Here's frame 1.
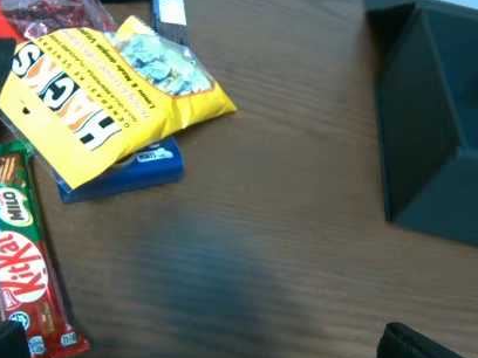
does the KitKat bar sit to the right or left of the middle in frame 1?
Left.
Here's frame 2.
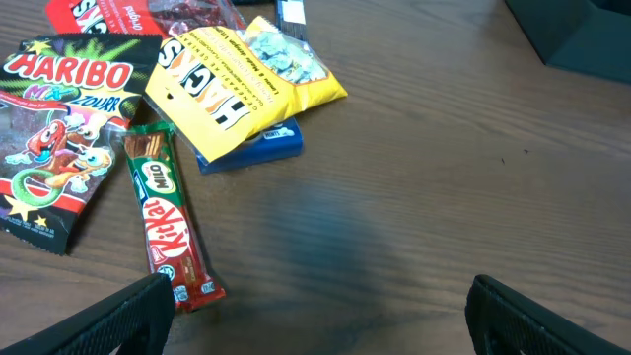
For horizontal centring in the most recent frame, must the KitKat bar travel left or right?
Right.
